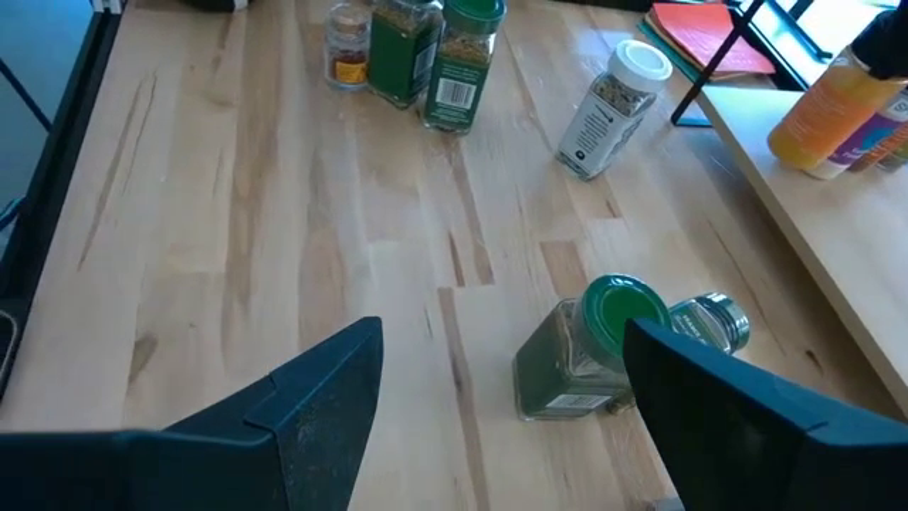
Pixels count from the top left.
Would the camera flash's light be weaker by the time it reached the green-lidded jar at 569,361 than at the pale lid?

no

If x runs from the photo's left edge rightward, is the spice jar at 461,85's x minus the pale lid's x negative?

yes

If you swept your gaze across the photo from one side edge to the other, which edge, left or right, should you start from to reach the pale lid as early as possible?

right

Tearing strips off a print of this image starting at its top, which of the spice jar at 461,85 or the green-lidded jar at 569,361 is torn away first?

the spice jar

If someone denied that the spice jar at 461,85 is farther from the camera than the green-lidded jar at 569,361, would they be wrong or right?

wrong

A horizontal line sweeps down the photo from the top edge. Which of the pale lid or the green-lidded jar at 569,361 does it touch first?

the pale lid

